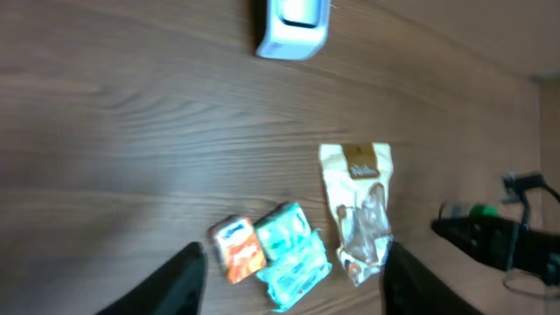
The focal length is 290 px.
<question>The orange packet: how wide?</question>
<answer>around 2.0 inches</answer>
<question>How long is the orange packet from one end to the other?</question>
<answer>around 3.1 inches</answer>
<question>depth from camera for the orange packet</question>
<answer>around 14.3 inches</answer>
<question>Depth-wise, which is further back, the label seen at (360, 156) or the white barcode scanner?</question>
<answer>the label</answer>
